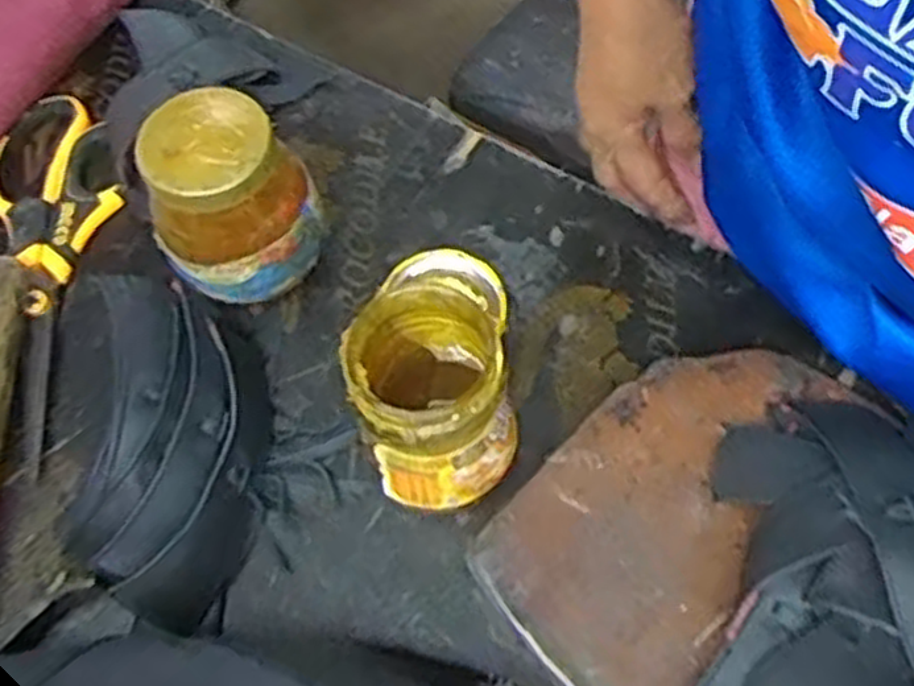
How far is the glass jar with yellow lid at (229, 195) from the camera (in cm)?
41.8
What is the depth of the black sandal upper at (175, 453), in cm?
40.3
